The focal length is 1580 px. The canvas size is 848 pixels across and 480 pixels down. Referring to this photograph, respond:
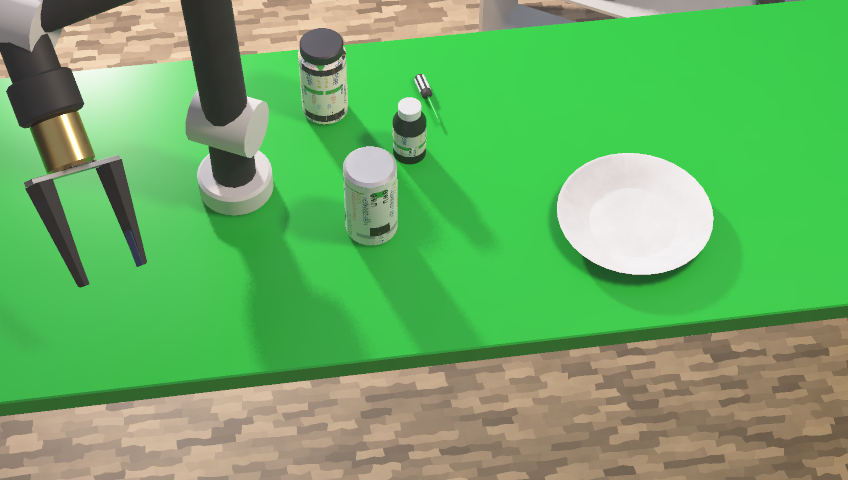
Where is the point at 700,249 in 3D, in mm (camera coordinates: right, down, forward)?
(344, 12, 1964)

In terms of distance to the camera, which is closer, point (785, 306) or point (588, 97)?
point (785, 306)

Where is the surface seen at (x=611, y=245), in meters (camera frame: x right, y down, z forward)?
(0.236, 0.007, 1.993)

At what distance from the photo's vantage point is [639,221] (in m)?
2.017

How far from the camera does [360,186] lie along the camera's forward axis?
1901 millimetres

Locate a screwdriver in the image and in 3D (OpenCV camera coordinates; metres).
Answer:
(425, 91), at (0.002, -0.201, 2.138)

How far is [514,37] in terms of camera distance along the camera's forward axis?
2.223m

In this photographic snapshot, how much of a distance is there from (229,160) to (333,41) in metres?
0.213

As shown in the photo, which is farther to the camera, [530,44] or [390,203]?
[530,44]

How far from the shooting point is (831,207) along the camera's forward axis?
2.038 meters

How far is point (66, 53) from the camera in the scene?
3.311m

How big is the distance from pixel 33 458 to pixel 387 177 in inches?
44.14

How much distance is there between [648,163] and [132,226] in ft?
2.247

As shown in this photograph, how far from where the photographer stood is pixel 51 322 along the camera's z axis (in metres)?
1.920

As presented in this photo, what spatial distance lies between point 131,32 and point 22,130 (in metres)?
1.277

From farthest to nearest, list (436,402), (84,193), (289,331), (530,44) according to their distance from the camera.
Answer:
(436,402) > (530,44) > (84,193) > (289,331)

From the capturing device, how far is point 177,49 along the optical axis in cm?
332.0

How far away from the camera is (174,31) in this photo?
3.353 meters

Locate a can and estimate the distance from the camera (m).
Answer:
[370,195], 1.911 m
